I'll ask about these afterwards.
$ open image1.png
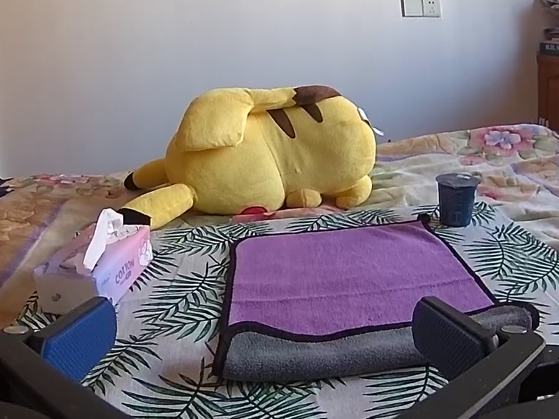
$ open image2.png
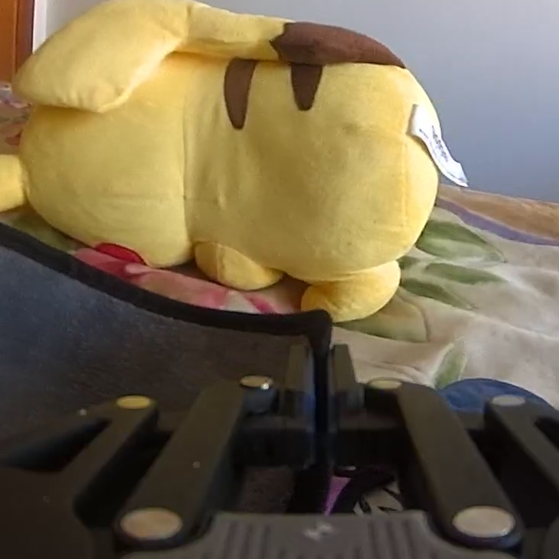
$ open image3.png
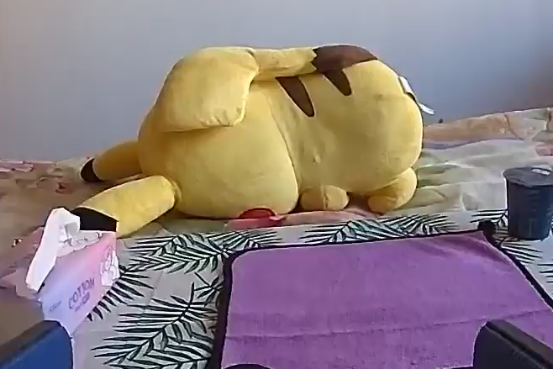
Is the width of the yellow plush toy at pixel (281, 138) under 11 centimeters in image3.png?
No.
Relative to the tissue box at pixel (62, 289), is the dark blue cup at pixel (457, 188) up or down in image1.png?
Up.
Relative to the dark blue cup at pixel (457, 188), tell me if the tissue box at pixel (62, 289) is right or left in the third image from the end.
Left.
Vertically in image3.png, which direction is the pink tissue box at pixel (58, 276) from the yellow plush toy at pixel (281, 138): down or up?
Down.
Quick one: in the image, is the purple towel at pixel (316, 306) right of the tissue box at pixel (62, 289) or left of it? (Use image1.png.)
Right.
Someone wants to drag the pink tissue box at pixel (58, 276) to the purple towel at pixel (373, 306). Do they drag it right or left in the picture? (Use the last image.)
Right.
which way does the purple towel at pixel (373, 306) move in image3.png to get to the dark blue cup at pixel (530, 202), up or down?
Up.
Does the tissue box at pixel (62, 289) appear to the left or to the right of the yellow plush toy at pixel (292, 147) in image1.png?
Left.
